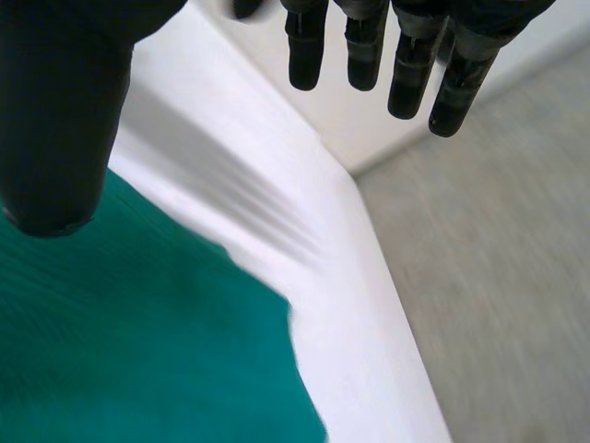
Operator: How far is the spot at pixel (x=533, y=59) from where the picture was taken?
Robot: Approximately 0.706 m.
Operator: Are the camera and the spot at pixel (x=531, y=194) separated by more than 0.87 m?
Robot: no
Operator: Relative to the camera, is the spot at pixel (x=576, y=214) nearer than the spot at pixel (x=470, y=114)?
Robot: yes
